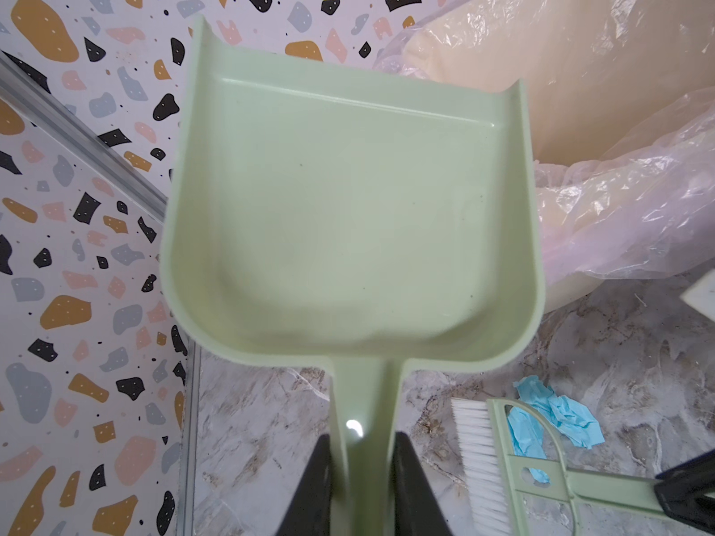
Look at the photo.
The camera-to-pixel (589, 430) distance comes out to 12.2in.
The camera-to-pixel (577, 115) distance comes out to 11.8in.
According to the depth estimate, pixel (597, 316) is 14.4in from the camera.
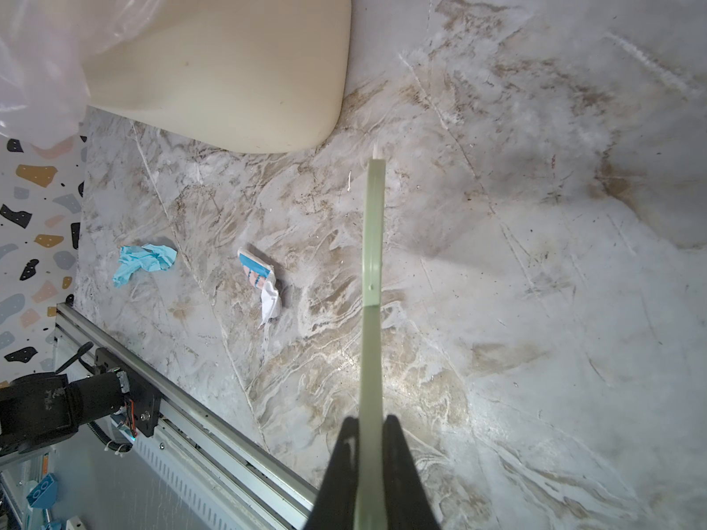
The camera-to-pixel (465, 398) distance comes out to 9.6in.
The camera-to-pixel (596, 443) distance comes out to 7.8in.
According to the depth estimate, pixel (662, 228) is 7.1in from the camera.
